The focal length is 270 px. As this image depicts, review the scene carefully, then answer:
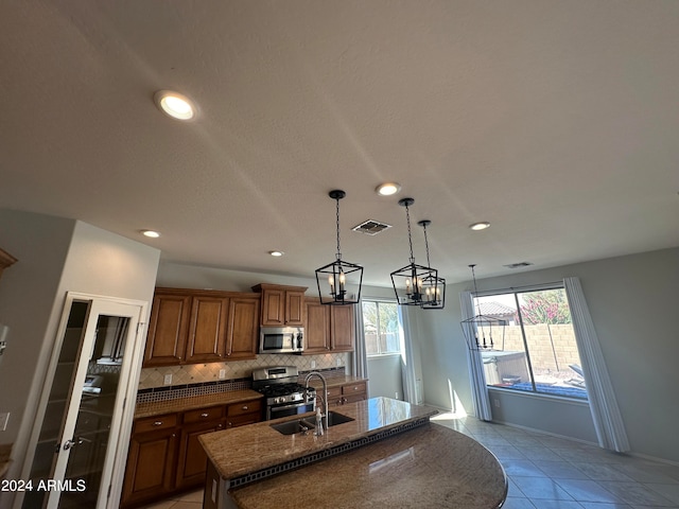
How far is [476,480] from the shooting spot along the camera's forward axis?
5.33 ft

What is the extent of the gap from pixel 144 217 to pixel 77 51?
1629mm

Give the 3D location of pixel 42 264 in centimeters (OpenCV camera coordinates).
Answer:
(-246, 8, 228)

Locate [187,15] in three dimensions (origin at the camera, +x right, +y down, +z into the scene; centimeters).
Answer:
(-49, -77, 89)

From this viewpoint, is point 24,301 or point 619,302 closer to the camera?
point 24,301

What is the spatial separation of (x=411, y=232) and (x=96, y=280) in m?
3.09

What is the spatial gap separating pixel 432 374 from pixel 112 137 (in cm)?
674

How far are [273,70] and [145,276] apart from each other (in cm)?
296

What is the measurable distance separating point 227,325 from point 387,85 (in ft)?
11.9

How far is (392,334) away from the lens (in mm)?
6281

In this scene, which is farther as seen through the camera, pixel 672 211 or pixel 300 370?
pixel 300 370

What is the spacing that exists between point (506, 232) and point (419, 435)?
7.23 ft

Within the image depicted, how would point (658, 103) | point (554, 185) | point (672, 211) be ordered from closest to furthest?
point (658, 103) < point (554, 185) < point (672, 211)

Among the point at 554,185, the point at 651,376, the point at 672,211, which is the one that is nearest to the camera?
the point at 554,185

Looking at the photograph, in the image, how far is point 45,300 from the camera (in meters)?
2.23

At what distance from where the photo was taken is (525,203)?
2287 millimetres

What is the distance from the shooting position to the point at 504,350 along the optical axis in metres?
5.31

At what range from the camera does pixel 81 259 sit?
96.6 inches

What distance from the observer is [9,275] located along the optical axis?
218cm

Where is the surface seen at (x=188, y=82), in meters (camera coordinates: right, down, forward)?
(-0.62, -0.70, 1.12)

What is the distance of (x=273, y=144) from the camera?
150cm

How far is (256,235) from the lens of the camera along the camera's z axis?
2.89 meters

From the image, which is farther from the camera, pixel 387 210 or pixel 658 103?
pixel 387 210
